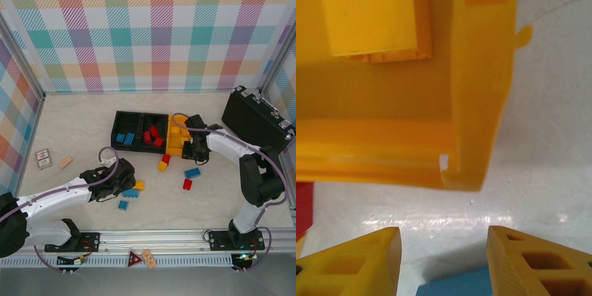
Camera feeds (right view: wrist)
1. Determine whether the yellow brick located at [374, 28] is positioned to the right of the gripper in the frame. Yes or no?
no
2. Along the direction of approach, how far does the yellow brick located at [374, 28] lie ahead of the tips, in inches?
Roughly 1 in.
